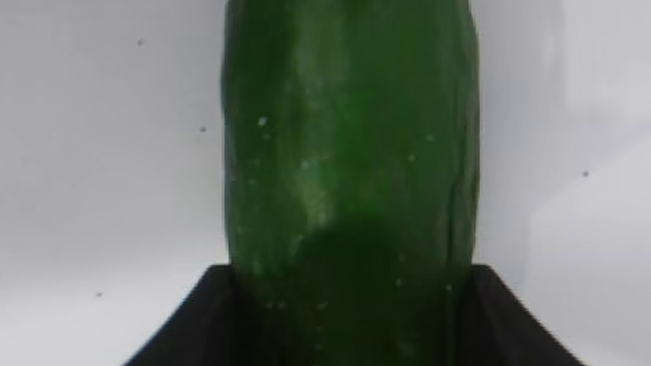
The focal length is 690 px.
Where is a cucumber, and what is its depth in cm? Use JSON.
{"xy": [351, 108], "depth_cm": 9.6}
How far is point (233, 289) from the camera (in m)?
0.11
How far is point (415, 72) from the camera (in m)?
0.10
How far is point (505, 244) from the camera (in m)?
0.14
